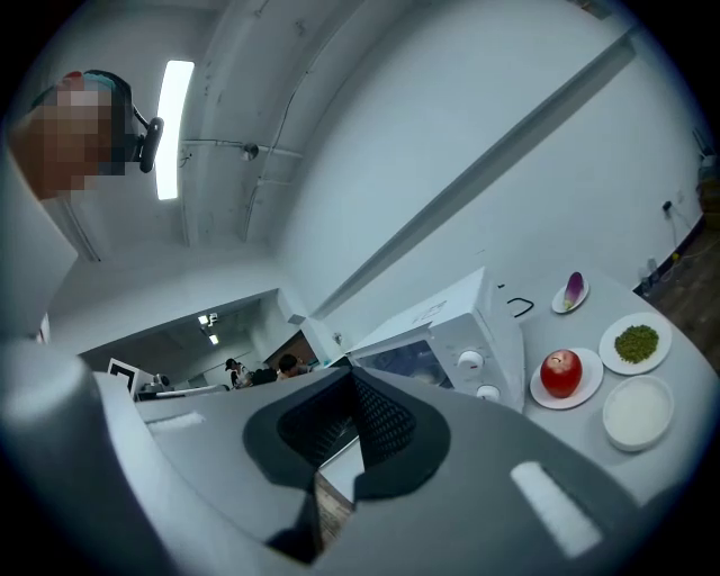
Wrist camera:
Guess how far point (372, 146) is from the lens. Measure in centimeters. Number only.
119.8
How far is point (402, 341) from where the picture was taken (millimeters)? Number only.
355
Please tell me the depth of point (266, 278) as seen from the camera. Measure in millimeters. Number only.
2508
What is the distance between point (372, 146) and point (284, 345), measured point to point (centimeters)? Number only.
415.0
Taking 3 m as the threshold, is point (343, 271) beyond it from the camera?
No
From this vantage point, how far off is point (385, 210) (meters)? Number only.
1.316
